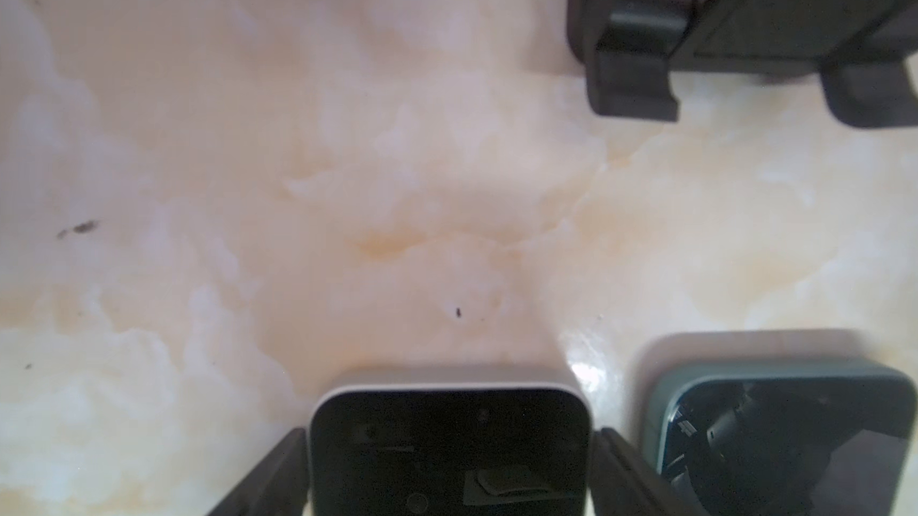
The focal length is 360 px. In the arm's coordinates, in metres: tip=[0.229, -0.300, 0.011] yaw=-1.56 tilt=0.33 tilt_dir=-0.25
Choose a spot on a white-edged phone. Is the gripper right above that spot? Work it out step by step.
White-edged phone: at (449, 478)
Spot straight below the gripper: (445, 451)
Error right in the image ≈ 0.001 m
Error up in the image ≈ -0.005 m
Image right, in the arm's axes = (cos(yaw), sin(yaw)) = (cos(-1.56), sin(-1.56)) = (0.011, -1.000)
Image up, in the arm's axes = (-sin(yaw), cos(yaw)) = (1.000, 0.011)
Move = error right · image right + error up · image up = 0.001 · (0.011, -1.000) + (-0.005) · (1.000, 0.011) = (-0.005, -0.001) m
Target = tip + move = (0.229, -0.300) + (-0.005, -0.001) = (0.224, -0.301) m
Length of the move = √((-0.005)² + (-0.001)²) = 0.005 m
Lined up (within 0.02 m)? 0.005 < 0.02, so yes
